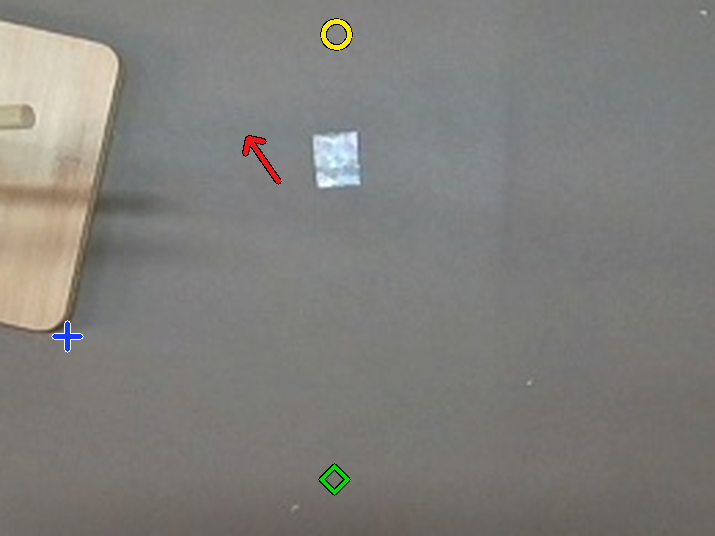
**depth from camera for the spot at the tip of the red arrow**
approximately 588 millimetres

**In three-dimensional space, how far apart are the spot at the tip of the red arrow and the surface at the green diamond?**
approximately 193 millimetres

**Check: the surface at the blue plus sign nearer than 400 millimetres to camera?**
no

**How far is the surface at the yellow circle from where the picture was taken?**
approximately 590 millimetres

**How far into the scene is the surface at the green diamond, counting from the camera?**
approximately 583 millimetres

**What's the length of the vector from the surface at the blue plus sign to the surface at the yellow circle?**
approximately 222 millimetres

